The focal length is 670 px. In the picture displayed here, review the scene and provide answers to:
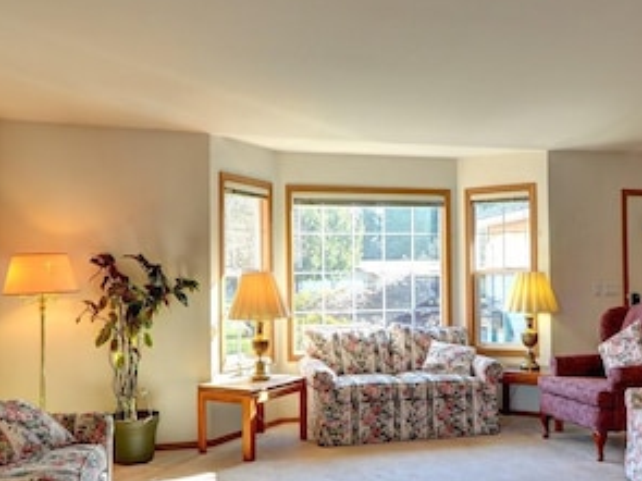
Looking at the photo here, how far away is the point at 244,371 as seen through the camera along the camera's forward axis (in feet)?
18.1

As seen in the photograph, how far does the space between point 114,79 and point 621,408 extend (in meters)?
3.89

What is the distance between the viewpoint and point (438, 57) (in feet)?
13.0

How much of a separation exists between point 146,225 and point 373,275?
207cm

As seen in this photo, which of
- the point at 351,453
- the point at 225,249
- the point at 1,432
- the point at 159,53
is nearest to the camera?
the point at 1,432

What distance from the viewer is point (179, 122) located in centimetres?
503

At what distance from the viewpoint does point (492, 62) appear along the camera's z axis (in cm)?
402

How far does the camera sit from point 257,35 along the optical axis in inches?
145

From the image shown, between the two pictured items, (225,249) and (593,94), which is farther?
(225,249)

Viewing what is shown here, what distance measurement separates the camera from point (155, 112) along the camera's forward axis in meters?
4.80

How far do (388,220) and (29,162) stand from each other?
2.95 meters

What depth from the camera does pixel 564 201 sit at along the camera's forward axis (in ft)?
18.9

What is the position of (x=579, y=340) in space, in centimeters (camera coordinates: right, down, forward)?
(230, 89, 567)

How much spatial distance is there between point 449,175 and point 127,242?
2965 millimetres

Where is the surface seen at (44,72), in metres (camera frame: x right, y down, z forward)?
(-1.62, -0.98, 4.19)

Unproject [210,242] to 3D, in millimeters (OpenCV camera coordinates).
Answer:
(-828, 29, 5195)

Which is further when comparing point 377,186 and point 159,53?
point 377,186

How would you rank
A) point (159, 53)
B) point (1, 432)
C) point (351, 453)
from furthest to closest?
point (351, 453), point (159, 53), point (1, 432)

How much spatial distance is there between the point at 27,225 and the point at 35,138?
0.62 metres

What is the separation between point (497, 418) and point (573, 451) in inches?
29.4

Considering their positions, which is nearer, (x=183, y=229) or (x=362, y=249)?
(x=183, y=229)

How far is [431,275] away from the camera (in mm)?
6162

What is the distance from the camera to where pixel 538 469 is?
406cm
